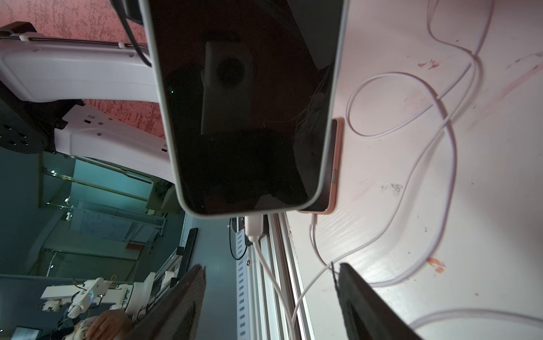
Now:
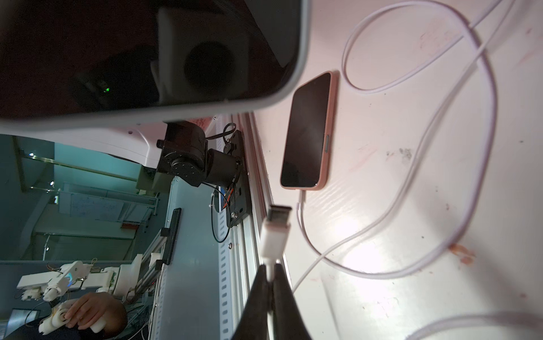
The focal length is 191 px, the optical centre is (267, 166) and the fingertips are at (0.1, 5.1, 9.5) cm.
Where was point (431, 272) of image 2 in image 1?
[415, 280]
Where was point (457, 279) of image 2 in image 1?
[433, 284]
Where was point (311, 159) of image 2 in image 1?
[322, 188]
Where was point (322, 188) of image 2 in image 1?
[331, 213]
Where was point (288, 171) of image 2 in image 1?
[303, 198]
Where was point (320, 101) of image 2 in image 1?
[329, 141]
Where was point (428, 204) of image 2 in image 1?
[412, 228]
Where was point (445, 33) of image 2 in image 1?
[421, 100]
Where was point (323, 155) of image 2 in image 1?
[331, 186]
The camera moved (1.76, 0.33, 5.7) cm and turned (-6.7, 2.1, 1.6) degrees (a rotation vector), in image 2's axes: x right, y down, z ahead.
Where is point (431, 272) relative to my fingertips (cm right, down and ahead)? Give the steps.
Match in image 1: (415, 280)
Lens distortion: small
Corrected for the turn = (415, 280) rotated by (6.7, -2.1, -1.6) degrees = (399, 245)
Parallax in x = 399 - 431 = -32 px
Pixels from centre = 399 - 267 = 132 px
Depth = (focal length * move right - pixels from centre * move ahead) / parallax = (191 * 1.76 - 132 * 5.7) / (-32) = (336.16 - 752.4) / (-32) = -416.24 / (-32) = 13.0 cm
Right of the camera: about 11.2 cm
Down from the camera: about 6.8 cm
From the fingertips = (right, down, depth) - fingertips = (11.2, 6.8, 13.0) - (0.1, 5.1, 9.5) = (11.1, 1.7, 3.5) cm
If I closed now, would that point be between the fingertips? no
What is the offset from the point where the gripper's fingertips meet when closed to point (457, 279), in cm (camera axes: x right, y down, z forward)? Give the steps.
Match in image 1: (433, 284)
Lens distortion: small
Corrected for the turn = (433, 284) rotated by (6.7, -2.1, -1.6) degrees = (415, 248)
Parallax in x = 415 - 457 = -42 px
Pixels from centre = 415 - 267 = 148 px
Depth = (focal length * move right - pixels from centre * move ahead) / parallax = (191 * 1.76 - 148 * 5.7) / (-42) = (336.16 - 843.6) / (-42) = -507.44 / (-42) = 12.1 cm
Right of the camera: about 12.1 cm
Down from the camera: about 6.7 cm
From the fingertips = (right, down, depth) - fingertips = (12.1, 6.7, 12.1) - (0.1, 5.1, 9.5) = (12.0, 1.6, 2.6) cm
If I closed now, would that point be between the fingertips? no
